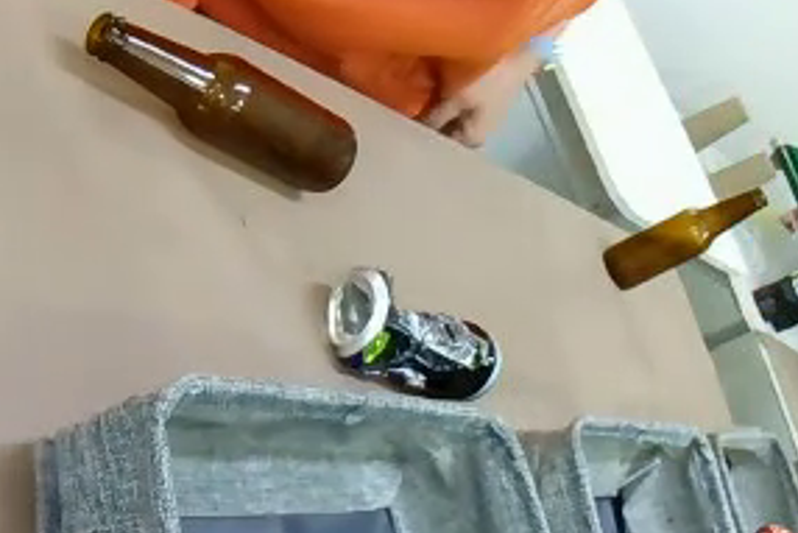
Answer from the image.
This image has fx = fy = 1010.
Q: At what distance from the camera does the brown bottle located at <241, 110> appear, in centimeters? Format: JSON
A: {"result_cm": 57.9}
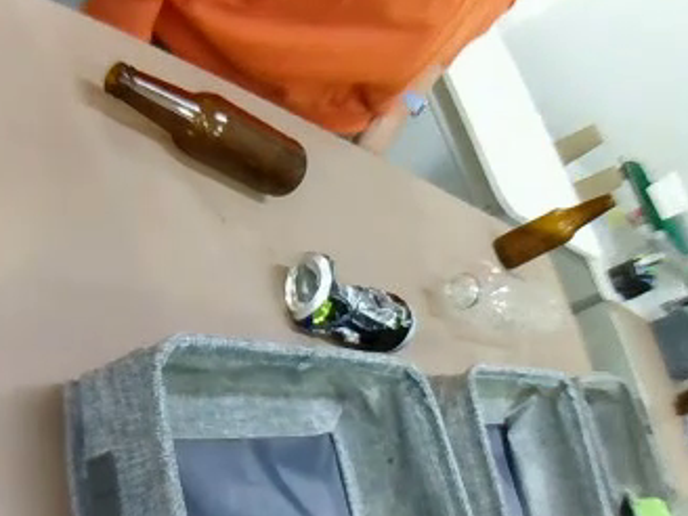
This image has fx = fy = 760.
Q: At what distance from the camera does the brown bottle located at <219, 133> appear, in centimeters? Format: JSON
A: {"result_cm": 57.9}
